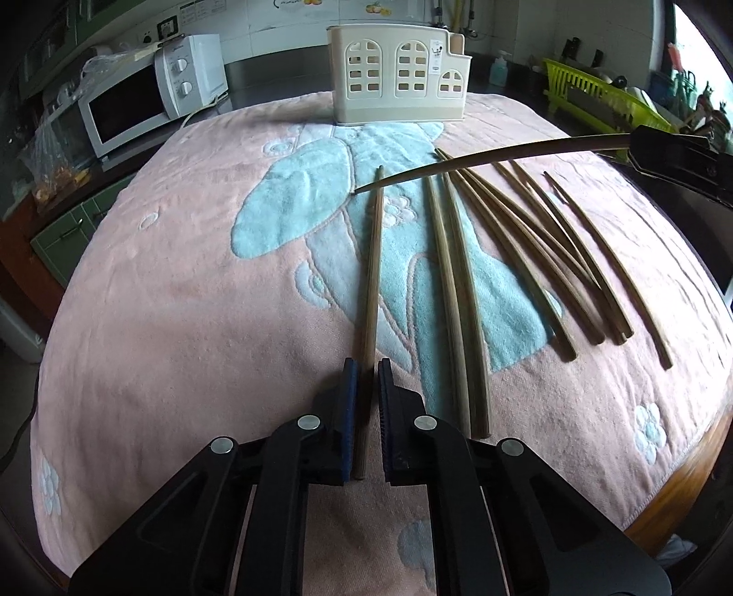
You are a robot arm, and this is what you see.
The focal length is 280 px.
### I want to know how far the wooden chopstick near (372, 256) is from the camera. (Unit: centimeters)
~17.1 cm

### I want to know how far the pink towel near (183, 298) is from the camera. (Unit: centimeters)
~15.3 cm

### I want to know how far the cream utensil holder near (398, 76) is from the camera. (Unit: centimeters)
~27.6 cm

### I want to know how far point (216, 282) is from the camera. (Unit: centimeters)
~16.1 cm

